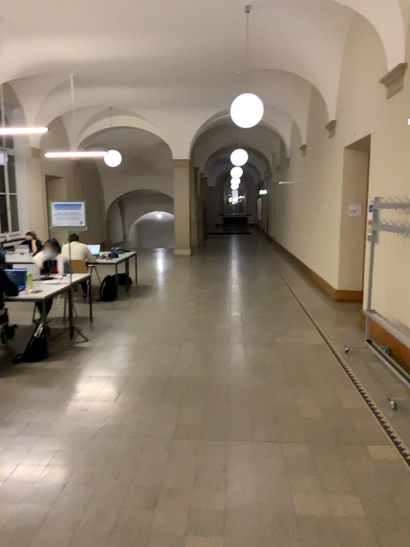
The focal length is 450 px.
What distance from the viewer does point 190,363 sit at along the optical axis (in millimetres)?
4887

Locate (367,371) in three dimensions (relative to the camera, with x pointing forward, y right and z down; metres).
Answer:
(4.60, 1.66, 1.06)

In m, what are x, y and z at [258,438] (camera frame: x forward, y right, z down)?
(3.39, 0.41, 1.28)

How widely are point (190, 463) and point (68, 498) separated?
2.63 ft

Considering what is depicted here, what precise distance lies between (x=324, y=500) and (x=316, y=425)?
0.93m

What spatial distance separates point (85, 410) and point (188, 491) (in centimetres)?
140

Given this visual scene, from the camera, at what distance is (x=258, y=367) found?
4.77m

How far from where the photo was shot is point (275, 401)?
13.1 feet

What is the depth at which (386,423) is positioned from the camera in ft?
11.8

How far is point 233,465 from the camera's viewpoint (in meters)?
3.02

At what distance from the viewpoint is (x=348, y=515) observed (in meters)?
2.54

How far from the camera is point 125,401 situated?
398 centimetres

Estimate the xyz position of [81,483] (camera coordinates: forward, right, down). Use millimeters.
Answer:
(2822, -767, 1342)

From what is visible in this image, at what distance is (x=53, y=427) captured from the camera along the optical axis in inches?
139

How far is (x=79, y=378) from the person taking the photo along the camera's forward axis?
4496mm
